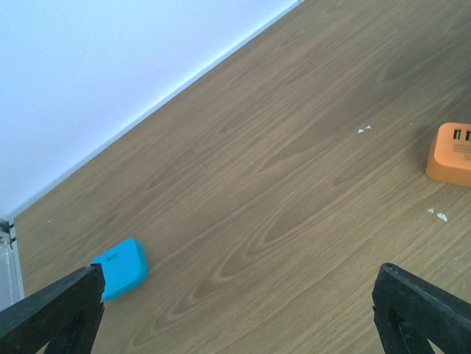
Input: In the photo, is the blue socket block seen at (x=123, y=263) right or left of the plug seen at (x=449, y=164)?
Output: left
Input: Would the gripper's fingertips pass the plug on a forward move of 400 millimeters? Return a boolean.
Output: true
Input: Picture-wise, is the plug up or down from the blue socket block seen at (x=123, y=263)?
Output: up
